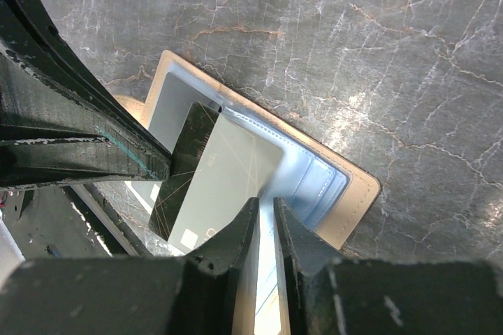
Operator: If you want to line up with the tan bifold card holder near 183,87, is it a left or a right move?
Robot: left
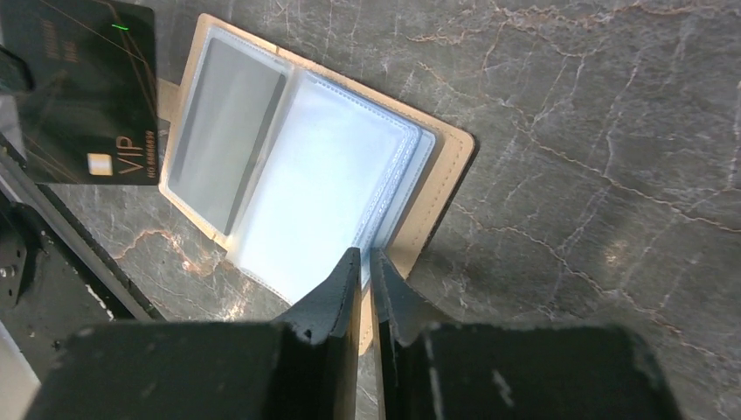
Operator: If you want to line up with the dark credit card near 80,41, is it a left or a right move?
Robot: left
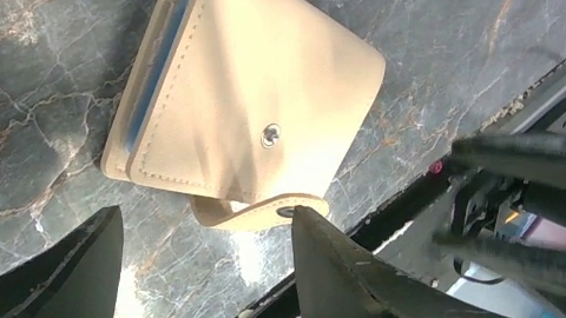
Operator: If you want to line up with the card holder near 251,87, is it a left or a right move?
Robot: right
